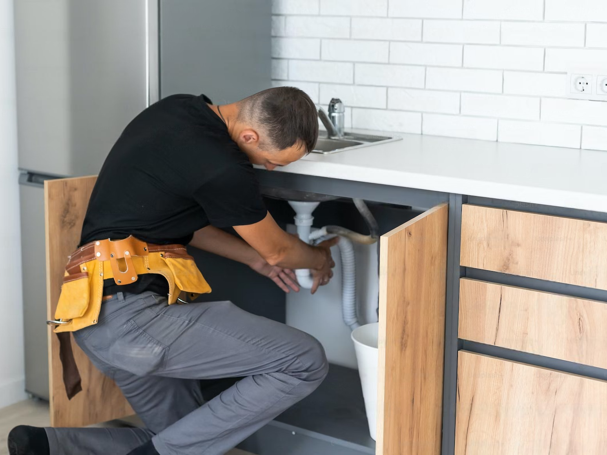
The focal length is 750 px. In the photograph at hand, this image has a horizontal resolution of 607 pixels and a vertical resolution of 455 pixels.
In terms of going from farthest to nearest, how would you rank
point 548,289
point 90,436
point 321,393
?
point 321,393 → point 90,436 → point 548,289

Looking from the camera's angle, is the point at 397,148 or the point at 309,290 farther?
the point at 309,290

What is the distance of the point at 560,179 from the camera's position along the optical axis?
172 centimetres

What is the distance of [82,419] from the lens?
2.29 m

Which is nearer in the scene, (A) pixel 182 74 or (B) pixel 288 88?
(B) pixel 288 88

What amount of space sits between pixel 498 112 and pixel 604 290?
90 cm

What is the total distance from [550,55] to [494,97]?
0.70 ft

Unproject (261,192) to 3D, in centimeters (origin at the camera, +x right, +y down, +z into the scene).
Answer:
(-12, -10, 216)

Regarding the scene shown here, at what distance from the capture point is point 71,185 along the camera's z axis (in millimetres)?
2098

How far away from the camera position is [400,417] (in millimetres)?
1664

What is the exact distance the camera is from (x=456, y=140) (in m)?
2.40

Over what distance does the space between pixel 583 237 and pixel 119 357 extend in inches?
44.2

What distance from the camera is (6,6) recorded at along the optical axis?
2.48m

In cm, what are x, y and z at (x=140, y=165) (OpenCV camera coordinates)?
(-40, -15, 184)

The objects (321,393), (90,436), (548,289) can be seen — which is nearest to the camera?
(548,289)

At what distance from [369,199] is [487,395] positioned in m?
0.55

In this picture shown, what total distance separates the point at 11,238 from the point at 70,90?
1.93 ft

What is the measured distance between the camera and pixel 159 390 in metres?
2.16

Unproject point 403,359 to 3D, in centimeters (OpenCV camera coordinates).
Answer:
(22, 29, 164)

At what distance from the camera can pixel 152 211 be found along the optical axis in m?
1.86

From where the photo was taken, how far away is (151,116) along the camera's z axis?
1.89 metres

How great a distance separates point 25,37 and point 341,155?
1.17 meters
